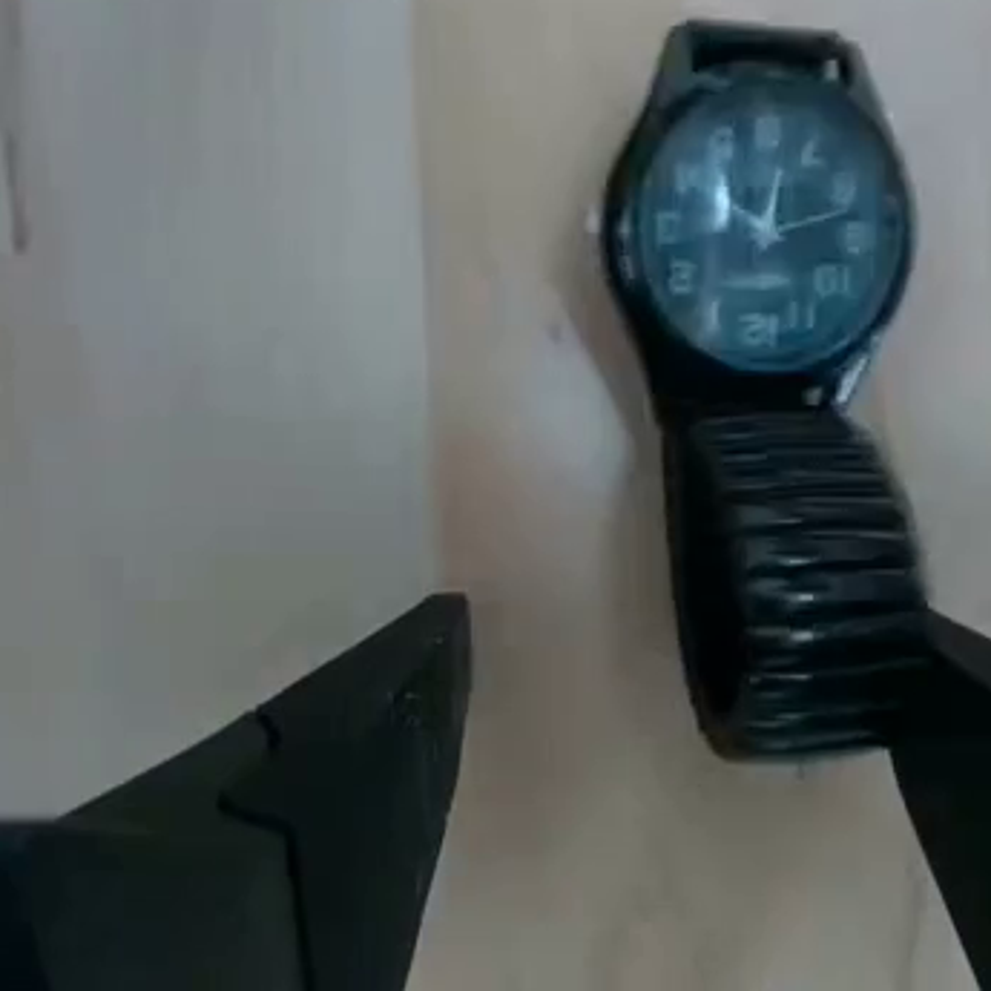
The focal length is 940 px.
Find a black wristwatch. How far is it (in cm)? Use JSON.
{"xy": [759, 211], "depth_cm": 10.3}
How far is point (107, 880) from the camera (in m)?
0.04
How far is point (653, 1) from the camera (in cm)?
11.9
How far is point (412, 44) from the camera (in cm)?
11.3
